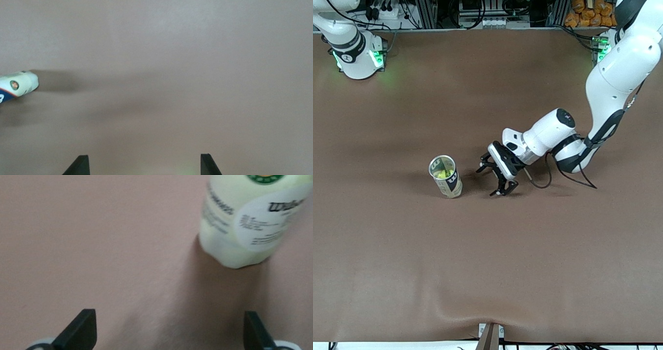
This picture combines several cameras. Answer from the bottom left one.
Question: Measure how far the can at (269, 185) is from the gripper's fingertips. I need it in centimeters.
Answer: roughly 10.8 centimetres

